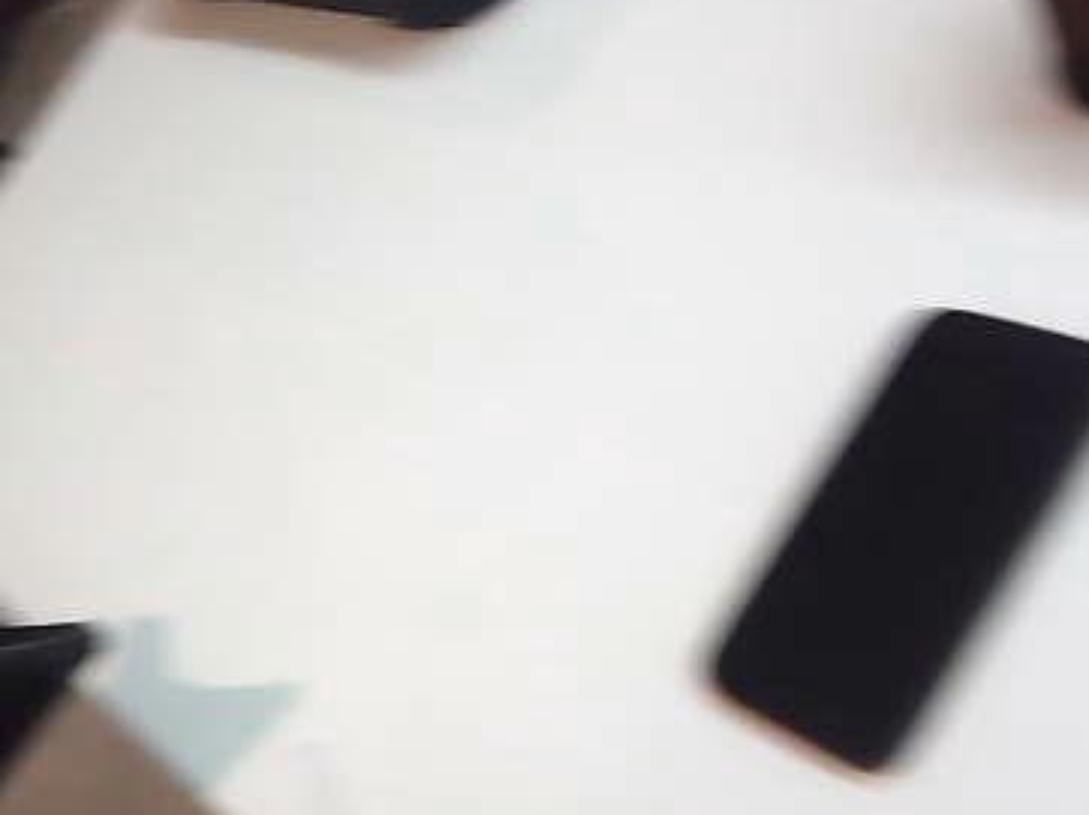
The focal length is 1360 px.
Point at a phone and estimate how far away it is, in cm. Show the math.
Position in the image: (882, 575)
Edge pixels: (789, 729), (1030, 330)
Size in the image = √((1030 - 789)² + (729 - 330)²) = 466 px
Actual size ≈ 16.2 cm
Depth = focal length · actual size / size in the image = 1360 · 16.2 / 466 = 47.3 cm
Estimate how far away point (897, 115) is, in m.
0.57
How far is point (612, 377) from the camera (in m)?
0.59
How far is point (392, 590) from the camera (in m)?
0.61
